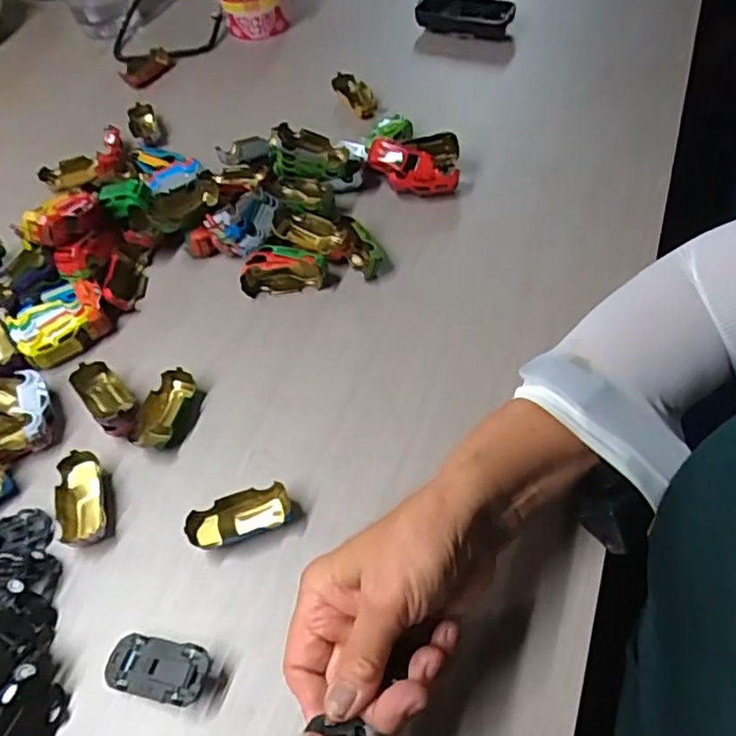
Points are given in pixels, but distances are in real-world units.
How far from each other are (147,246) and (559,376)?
381 millimetres

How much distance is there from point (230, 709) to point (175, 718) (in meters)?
0.030

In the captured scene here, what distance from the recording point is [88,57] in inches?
28.93

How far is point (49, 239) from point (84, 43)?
394mm

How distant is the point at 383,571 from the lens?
0.279 meters

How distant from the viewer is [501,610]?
0.346 meters

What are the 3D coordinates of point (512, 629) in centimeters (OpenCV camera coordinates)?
(8.2, 14.9, 34.1)

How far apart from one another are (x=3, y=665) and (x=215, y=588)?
11.5 centimetres

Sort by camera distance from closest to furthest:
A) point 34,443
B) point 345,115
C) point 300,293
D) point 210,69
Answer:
point 34,443 → point 300,293 → point 345,115 → point 210,69

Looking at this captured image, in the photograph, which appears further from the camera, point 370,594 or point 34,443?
point 34,443

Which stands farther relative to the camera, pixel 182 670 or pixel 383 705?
pixel 182 670

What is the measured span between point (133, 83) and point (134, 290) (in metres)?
0.316

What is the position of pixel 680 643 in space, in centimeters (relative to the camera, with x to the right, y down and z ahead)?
(12.1, 10.7, 23.0)

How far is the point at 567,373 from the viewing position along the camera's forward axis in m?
0.341

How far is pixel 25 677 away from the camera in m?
0.336

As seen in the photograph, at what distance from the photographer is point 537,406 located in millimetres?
335

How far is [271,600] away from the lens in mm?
372

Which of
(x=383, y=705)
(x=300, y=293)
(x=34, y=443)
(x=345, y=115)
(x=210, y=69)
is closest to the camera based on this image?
(x=383, y=705)

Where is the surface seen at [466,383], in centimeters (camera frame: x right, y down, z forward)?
(7.5, 1.2, 45.9)

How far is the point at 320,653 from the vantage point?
29.2 cm

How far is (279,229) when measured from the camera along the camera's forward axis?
53.9 cm

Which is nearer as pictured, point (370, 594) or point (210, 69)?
point (370, 594)

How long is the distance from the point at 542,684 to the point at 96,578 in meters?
0.277
